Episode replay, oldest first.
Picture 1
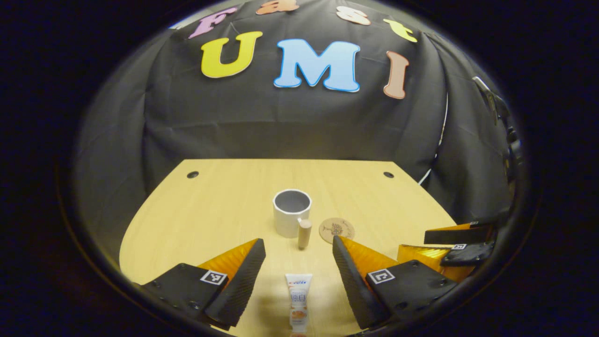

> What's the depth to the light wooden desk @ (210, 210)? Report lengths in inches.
The camera is 14 in from the light wooden desk @ (210, 210).
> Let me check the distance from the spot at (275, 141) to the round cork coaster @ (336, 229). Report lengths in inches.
roughly 22 in
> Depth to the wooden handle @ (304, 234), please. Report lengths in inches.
I'd estimate 10 in.
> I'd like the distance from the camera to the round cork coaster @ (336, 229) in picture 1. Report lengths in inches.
Approximately 14 in.
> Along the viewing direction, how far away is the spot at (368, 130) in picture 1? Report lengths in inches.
It's 28 in away.
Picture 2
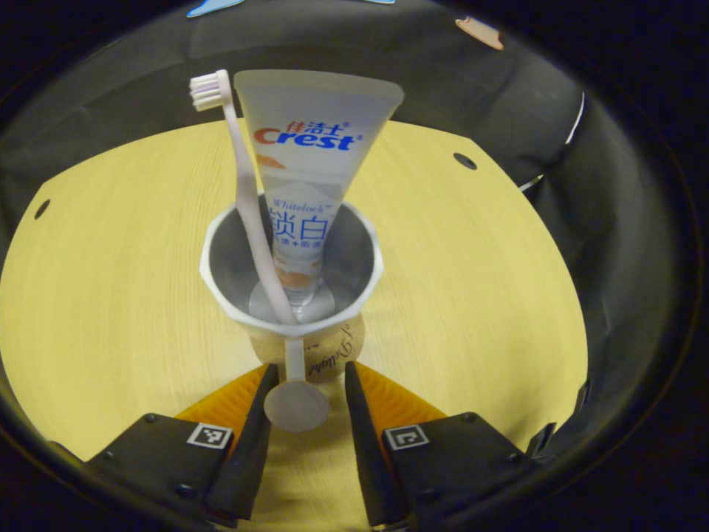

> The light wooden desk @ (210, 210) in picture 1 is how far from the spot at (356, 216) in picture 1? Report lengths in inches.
17 in
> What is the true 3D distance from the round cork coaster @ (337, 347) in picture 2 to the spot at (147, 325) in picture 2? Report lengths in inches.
It comes to 7 in.
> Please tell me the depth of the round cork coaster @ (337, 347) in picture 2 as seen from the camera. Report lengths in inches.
Roughly 8 in from the viewpoint.
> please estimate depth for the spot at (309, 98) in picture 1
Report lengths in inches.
Around 25 in.
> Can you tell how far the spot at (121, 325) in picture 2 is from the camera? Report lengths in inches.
Roughly 6 in from the viewpoint.
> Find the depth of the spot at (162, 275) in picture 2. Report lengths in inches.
Depth: 7 in.
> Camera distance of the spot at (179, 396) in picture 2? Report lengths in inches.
Somewhere near 5 in.
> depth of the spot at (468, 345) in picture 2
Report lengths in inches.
I'd say 9 in.
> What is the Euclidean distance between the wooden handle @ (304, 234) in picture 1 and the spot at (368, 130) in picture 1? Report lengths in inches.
Around 28 in.
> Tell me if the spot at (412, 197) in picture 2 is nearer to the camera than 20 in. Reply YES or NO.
YES.
